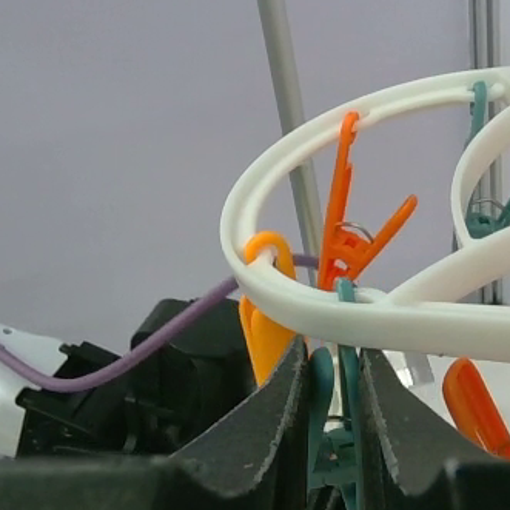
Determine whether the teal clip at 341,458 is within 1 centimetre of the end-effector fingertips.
no
